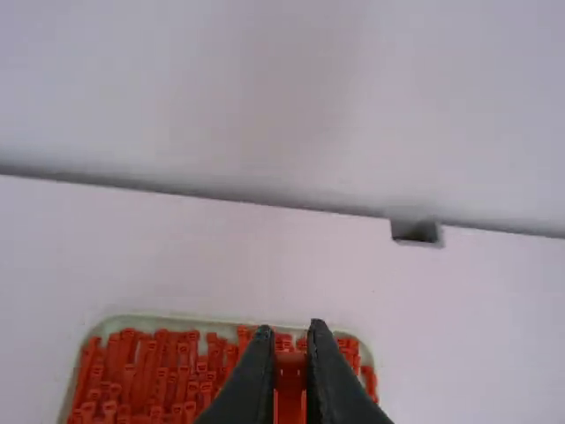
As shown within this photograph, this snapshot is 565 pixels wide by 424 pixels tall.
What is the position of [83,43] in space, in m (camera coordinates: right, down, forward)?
(-0.146, -0.121, 0.241)

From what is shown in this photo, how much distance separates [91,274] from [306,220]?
0.739ft

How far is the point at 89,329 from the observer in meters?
0.301

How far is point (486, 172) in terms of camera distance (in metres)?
0.355

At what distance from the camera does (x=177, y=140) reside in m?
0.329

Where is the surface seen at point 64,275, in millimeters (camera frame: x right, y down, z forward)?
(-212, 56, 321)

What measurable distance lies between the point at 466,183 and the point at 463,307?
13.8 cm

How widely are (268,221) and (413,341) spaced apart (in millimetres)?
197

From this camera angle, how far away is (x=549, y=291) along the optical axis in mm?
409

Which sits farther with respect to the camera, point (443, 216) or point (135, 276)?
point (443, 216)

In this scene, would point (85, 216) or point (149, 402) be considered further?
point (85, 216)

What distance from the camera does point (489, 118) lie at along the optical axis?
28.8 centimetres

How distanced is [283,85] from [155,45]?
0.095 meters

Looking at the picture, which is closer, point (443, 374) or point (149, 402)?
point (149, 402)

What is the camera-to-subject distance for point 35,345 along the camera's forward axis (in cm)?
29.0

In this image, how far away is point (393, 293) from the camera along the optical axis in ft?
1.223

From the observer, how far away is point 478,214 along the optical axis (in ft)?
1.410

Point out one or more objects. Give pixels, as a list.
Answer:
- single red cable tie (289, 389)
